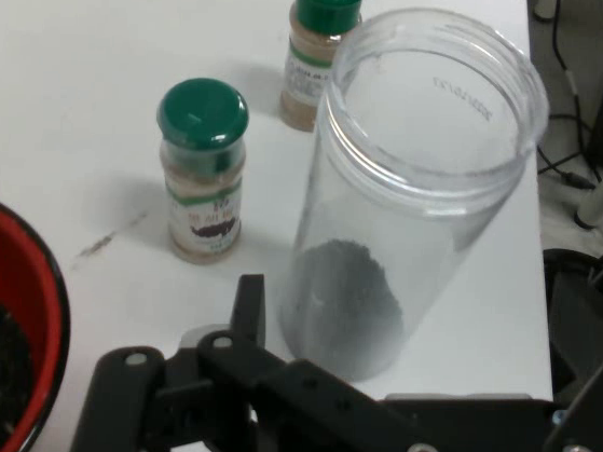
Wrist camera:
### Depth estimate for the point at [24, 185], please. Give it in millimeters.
353 mm.

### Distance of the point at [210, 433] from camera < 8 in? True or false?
True.

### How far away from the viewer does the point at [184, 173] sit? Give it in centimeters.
27 cm.

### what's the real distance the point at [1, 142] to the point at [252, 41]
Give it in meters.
0.16 m.

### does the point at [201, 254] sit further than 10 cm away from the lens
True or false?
True.

